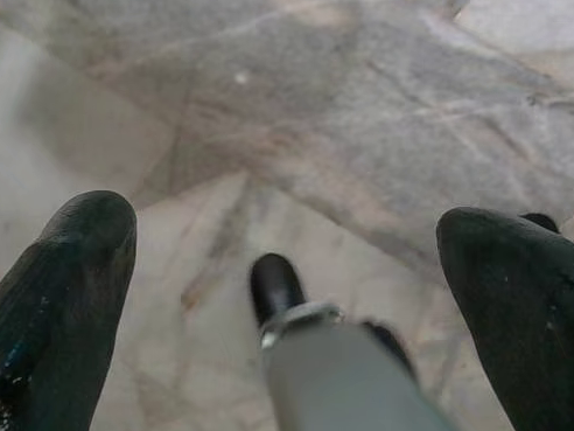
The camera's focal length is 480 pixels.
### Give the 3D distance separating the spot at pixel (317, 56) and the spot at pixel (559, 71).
322 millimetres

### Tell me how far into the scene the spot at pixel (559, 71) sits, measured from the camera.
640 millimetres

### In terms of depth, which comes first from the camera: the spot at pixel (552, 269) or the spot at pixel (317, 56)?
the spot at pixel (552, 269)

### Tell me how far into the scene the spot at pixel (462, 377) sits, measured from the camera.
655 millimetres

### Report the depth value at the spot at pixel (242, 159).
640 millimetres

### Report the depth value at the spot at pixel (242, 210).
644 millimetres

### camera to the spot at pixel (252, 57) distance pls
631 millimetres

